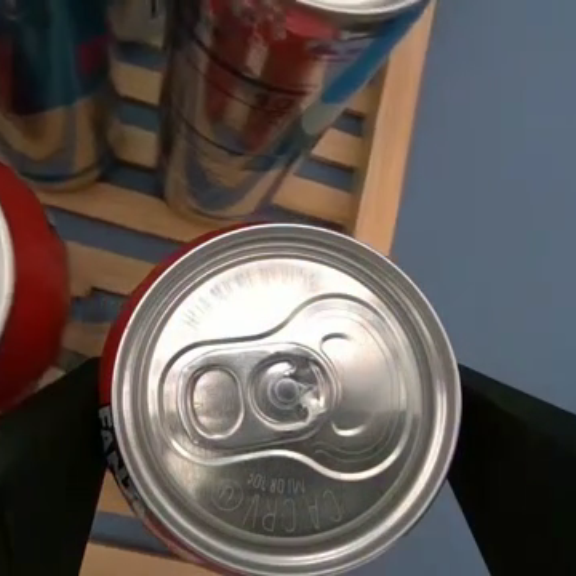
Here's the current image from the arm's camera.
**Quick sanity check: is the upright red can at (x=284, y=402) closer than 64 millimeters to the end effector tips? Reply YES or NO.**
YES

